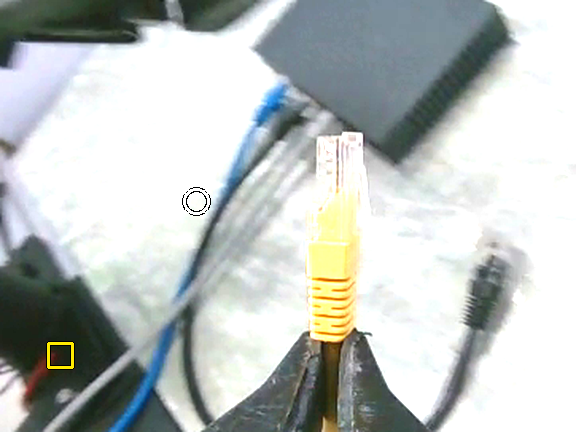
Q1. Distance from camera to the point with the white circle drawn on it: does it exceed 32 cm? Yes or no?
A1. yes

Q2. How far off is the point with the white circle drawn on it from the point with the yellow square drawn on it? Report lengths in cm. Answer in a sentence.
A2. The distance separating the point with the yellow square drawn on it and the point with the white circle drawn on it is roughly 14.8 cm.

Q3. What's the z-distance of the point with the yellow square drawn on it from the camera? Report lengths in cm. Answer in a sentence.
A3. The depth of the point with the yellow square drawn on it is 46.1 cm.

